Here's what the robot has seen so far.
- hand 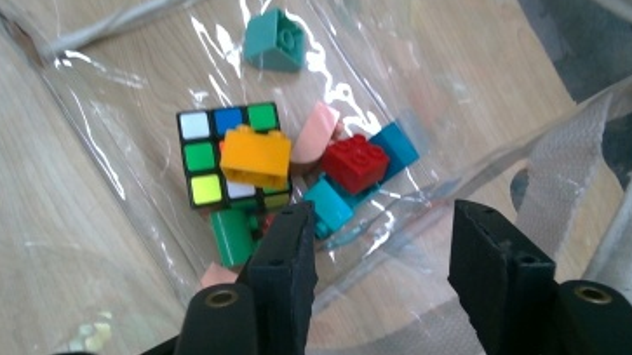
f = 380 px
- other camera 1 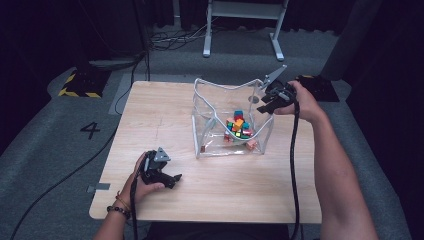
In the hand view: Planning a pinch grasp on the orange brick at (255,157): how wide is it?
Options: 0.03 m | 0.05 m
0.03 m
